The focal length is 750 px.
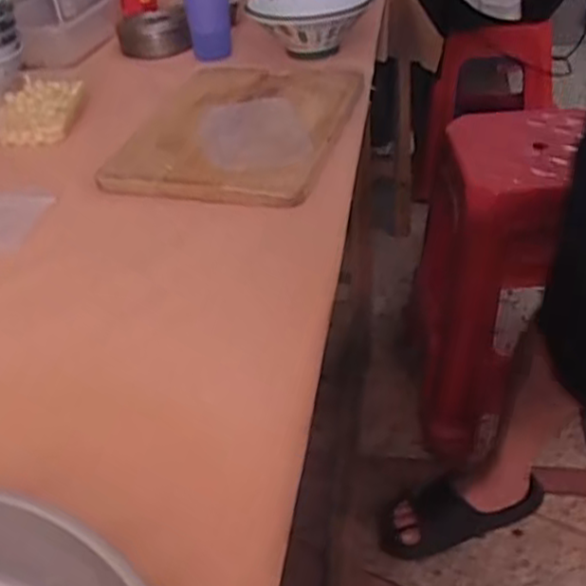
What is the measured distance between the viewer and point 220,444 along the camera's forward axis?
517 millimetres

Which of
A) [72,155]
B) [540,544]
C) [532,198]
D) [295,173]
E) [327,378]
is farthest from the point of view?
[327,378]

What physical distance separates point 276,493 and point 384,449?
909 mm

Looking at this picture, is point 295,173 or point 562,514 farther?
point 562,514

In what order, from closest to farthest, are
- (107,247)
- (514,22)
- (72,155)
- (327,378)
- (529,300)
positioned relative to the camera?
(107,247) < (72,155) < (327,378) < (529,300) < (514,22)

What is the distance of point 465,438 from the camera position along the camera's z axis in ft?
4.35

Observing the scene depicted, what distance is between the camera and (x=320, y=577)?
1.12 meters

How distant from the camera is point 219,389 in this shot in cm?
55.4

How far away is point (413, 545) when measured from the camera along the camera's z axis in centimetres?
119.8

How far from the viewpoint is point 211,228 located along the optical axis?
27.72 inches

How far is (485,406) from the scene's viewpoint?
1.48 meters

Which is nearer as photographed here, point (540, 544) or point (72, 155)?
point (72, 155)

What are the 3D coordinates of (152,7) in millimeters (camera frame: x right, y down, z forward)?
(-231, -467, 1196)

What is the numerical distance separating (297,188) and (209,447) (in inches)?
12.26

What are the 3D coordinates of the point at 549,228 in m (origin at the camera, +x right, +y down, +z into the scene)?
(0.363, -0.091, 1.054)

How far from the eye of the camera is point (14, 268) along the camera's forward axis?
0.68 metres

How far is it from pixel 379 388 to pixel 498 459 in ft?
0.83

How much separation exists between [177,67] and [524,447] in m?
0.88

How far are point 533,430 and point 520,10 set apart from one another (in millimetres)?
1045

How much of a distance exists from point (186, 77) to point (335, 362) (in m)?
0.65

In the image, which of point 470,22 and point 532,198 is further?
point 470,22

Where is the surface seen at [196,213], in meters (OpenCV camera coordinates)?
(-0.094, -0.078, 0.727)

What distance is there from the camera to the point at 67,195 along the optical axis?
30.55 inches
